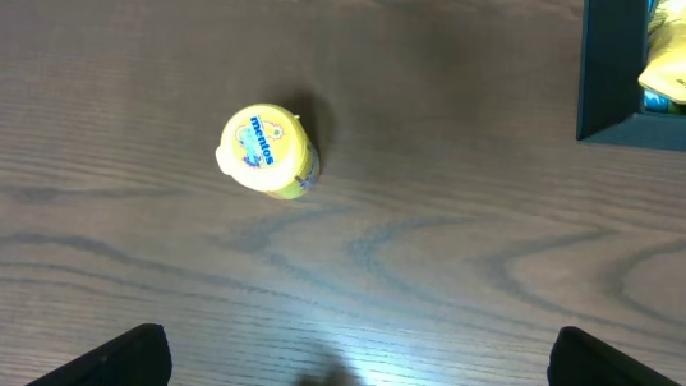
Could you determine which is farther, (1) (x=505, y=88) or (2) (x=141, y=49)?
(2) (x=141, y=49)

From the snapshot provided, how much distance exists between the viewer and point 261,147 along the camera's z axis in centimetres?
26.5

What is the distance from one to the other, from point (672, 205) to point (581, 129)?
9.6 cm

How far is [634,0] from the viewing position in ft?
0.92

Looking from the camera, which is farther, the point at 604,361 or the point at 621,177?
the point at 621,177

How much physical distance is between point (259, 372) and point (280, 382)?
0.062 feet

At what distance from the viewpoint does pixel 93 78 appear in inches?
14.93

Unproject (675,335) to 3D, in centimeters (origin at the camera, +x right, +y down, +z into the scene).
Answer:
(26.5, 11.4, 31.8)

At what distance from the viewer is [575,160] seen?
13.38 inches

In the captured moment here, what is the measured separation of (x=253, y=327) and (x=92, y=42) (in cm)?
29.5

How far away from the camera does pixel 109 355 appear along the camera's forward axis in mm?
77

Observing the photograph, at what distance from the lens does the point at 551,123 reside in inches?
13.59

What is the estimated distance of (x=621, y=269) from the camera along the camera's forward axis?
32.7cm

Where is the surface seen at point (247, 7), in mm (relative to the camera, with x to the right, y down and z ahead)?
(-86, -167, 377)

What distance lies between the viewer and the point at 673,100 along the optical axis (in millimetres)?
272

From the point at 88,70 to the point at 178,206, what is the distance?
0.15m

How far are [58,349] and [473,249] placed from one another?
36.1 cm

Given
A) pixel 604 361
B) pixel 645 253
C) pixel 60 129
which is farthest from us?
pixel 60 129

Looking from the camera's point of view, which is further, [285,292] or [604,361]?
[285,292]

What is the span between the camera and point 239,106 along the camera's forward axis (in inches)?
14.45

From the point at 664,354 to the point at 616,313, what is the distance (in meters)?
0.05

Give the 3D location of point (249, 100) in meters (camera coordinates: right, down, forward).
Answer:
(-0.081, -0.081, 0.367)

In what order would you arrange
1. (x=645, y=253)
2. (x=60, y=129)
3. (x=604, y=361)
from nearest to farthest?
(x=604, y=361) < (x=645, y=253) < (x=60, y=129)
